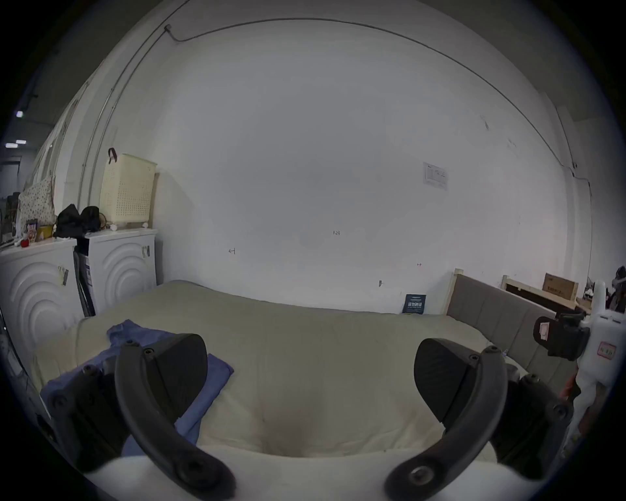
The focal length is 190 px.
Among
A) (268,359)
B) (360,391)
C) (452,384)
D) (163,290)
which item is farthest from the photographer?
(163,290)

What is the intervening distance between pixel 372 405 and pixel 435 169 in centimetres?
139.8

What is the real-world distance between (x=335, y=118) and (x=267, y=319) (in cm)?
127.1

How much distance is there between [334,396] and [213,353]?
0.425m

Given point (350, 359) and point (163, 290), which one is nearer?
point (350, 359)

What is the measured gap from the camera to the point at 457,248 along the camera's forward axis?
111.2 centimetres

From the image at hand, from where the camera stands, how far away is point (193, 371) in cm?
6.2

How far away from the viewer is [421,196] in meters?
1.073

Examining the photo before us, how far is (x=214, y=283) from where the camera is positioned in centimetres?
113.5

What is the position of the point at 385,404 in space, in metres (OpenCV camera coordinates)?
(0.214, 0.453, 0.394)

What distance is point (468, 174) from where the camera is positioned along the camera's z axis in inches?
40.74

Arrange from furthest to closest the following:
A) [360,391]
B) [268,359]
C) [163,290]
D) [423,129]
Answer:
[423,129] > [163,290] > [268,359] > [360,391]

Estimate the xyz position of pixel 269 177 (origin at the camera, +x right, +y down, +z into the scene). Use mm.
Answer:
(-269, -451, 1061)

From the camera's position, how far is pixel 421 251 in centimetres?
111.7

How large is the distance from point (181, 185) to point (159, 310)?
87.6cm

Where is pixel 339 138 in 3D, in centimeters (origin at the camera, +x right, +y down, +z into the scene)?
(16.4, -71.6, 102.8)

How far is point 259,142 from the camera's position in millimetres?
1028

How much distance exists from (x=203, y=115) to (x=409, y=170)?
154.4 cm

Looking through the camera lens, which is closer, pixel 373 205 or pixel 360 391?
pixel 360 391

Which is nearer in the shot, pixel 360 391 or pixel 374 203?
pixel 360 391

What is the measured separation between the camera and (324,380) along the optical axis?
49.8 cm

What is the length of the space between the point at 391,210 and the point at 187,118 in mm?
1674

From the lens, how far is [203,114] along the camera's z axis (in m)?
0.978
